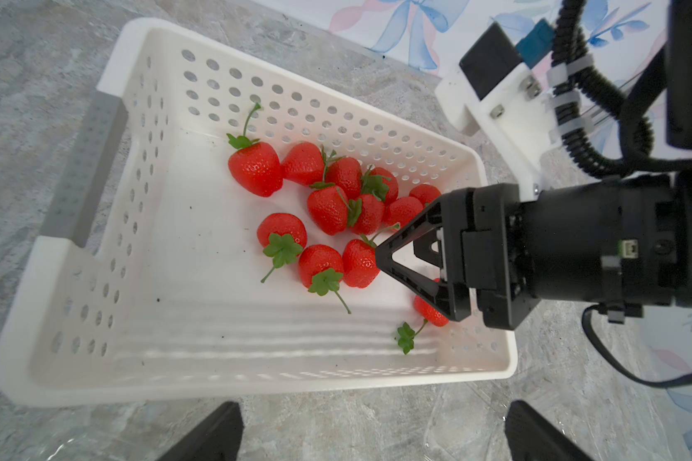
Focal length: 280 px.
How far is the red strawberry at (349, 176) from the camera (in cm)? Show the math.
Actual span ≈ 3.5 cm
Endpoints: (332, 164), (362, 186)
Span in pixels = √((362 − 332)² + (186 − 164)²) = 37 px
Distance from the camera = focal length × actual span / span in pixels = 280 × 3.5 / 37 = 26.5 cm
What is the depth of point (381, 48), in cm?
43.1
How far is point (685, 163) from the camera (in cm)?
11.1
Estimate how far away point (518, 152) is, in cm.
14.6
